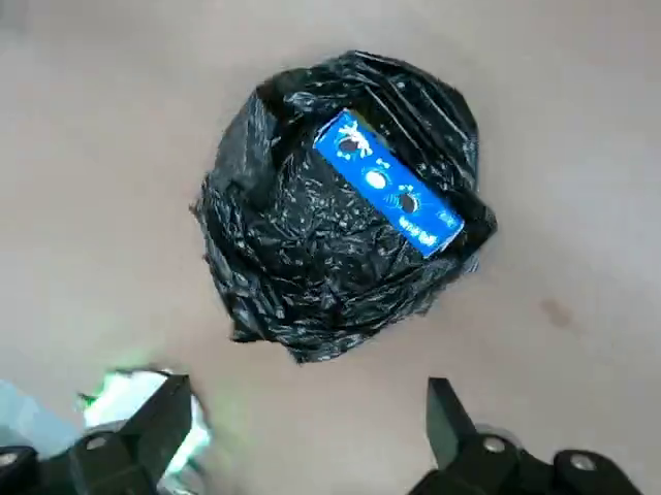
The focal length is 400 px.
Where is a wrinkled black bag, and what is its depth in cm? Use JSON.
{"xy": [313, 272], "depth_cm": 53.3}
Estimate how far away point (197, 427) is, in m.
0.659
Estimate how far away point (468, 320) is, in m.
0.528
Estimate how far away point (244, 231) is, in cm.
53.1
